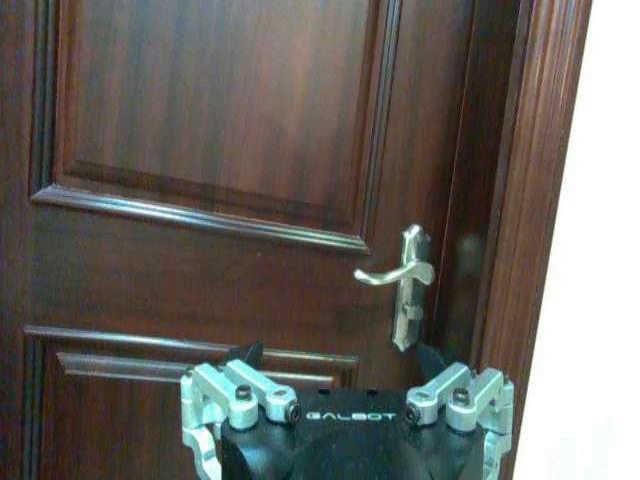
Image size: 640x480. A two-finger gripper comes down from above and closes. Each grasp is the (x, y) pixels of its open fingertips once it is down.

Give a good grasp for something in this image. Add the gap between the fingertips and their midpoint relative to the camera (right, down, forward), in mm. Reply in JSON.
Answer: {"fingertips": [[388, 287], [389, 254]], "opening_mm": 36, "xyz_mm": [90, 29, 466]}

